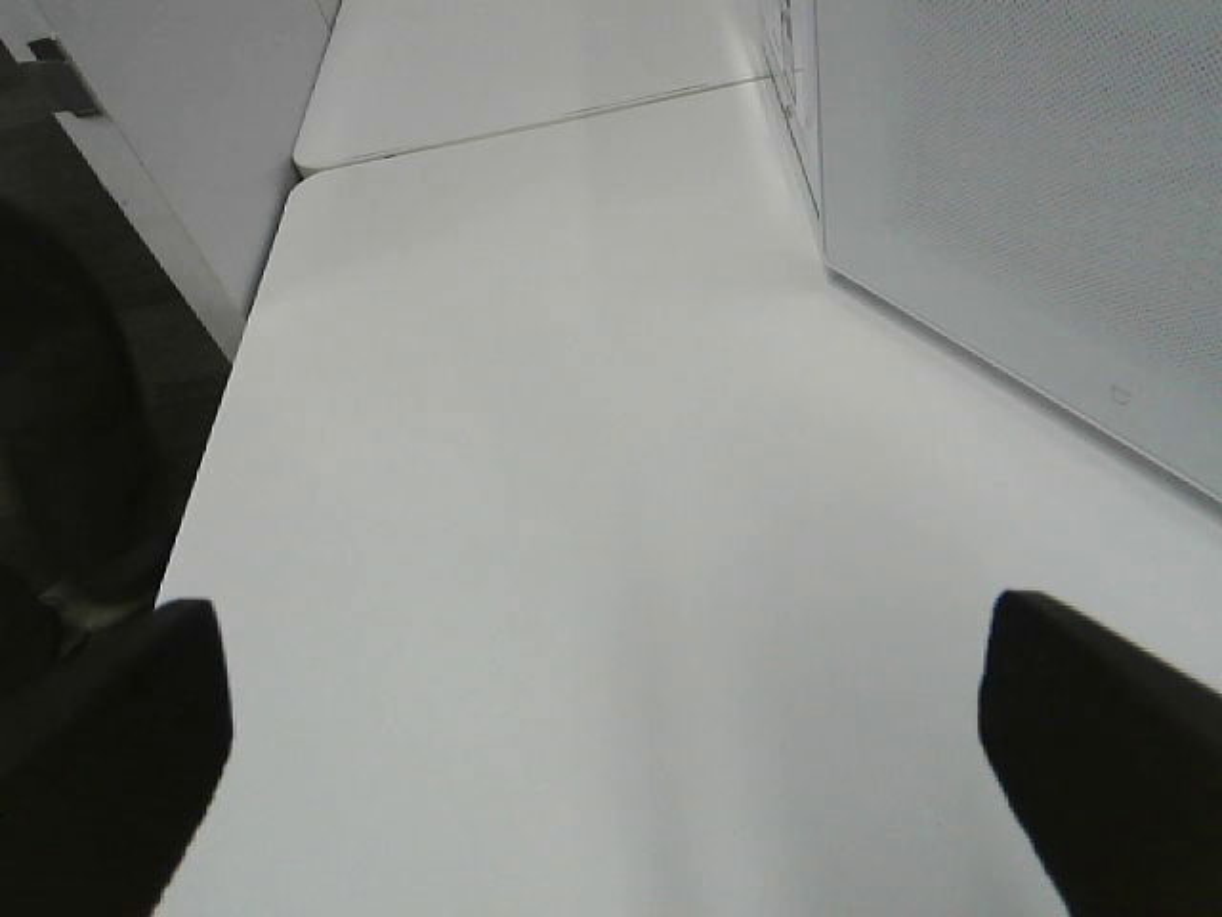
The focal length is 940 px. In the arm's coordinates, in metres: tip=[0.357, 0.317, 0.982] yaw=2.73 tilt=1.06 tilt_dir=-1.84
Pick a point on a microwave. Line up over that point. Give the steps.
Microwave: pixel (1012, 161)
Going straight down, the gripper lands: below the picture
Error right in the picture ~ 0.134 m
Error up in the picture ~ 0.266 m
Picture right, in the arm's axes = (cos(yaw), sin(yaw)) = (cos(2.73), sin(2.73)) = (-0.916, 0.400)
Picture up, in the arm's axes = (-sin(yaw), cos(yaw)) = (-0.400, -0.916)
Move = error right * picture right + error up * picture up = 0.134 * (-0.916, 0.400) + 0.266 * (-0.400, -0.916) = (-0.229, -0.190) m
Goal = tip + move = (0.357, 0.317) + (-0.229, -0.190) = (0.128, 0.127) m
Distance to move = sqrt((-0.229)**2 + (-0.190)**2) = 0.298 m
Already lined up (within 0.02 m)? 0.298 >= 0.02, so no
